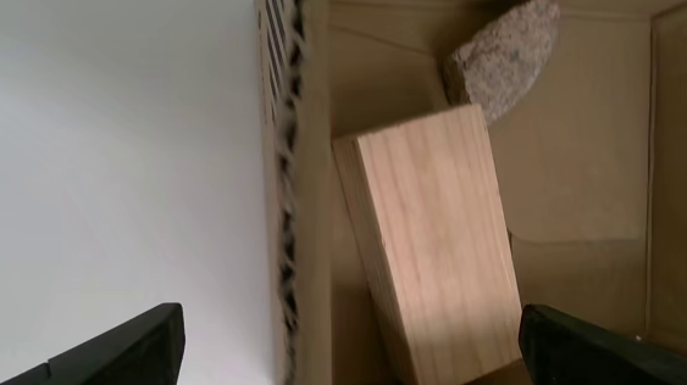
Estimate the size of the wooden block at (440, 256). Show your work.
Real size ≈ 11.7 cm
Opposite edges: (405, 123), (473, 377)
Apparent size = √((473 − 405)² + (377 − 123)²) = 263 px
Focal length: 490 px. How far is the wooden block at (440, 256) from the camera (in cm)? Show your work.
Distance from the camera = focal length × real size ÷ apparent size = 490 × 11.7 ÷ 263 = 21.8 cm
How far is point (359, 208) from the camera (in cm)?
21.7
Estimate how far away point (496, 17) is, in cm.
24.5
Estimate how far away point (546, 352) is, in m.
0.10
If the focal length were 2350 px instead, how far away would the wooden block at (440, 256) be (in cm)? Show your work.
Distance from the camera = focal length × real size ÷ apparent size = 2350 × 11.7 ÷ 263 = 104.5 cm
